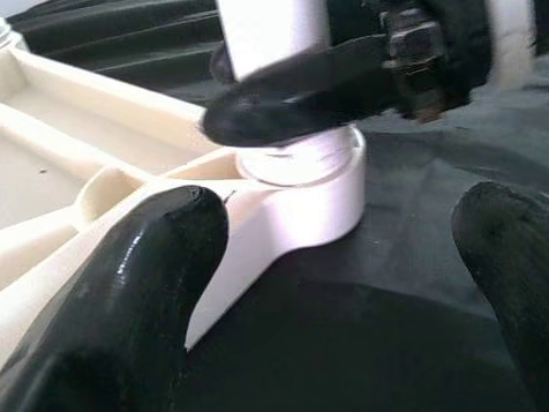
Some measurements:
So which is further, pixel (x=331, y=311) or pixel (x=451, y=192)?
pixel (x=451, y=192)
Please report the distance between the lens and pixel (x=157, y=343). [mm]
69mm
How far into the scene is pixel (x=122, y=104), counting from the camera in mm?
276mm
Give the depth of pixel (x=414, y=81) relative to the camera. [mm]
138mm
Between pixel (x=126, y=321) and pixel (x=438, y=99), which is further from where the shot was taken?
pixel (x=438, y=99)
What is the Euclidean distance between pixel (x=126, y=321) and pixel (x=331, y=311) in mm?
132mm
